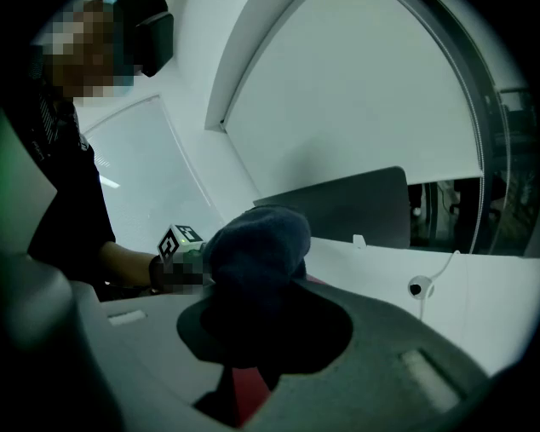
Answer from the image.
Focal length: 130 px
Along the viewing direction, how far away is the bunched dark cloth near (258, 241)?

It's about 8.6 centimetres away.

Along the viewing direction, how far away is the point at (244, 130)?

It's about 72.9 centimetres away.

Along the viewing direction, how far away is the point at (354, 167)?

It's about 39.6 centimetres away.

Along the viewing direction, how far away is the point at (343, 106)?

It's about 30.7 centimetres away.

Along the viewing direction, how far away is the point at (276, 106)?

It's about 47.8 centimetres away.

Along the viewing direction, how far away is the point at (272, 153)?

It's about 66.6 centimetres away.

